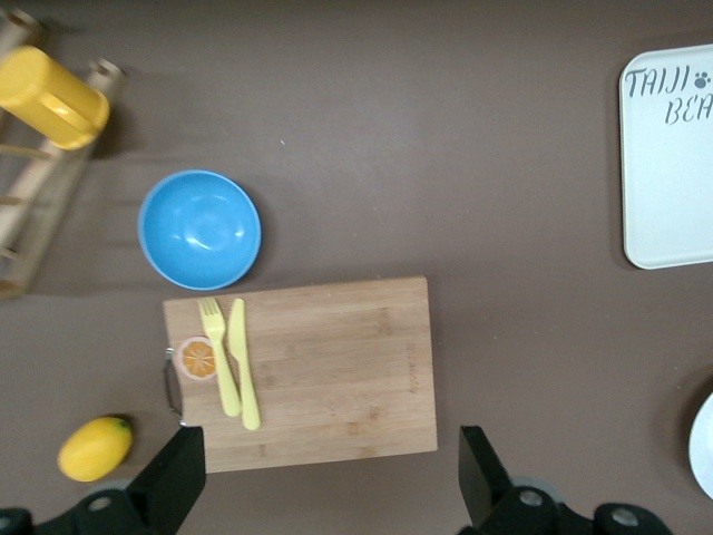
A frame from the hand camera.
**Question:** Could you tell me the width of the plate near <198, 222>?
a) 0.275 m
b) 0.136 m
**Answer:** b

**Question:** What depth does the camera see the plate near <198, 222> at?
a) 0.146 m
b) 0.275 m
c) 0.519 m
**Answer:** c

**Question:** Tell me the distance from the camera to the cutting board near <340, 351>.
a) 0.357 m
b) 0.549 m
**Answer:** b

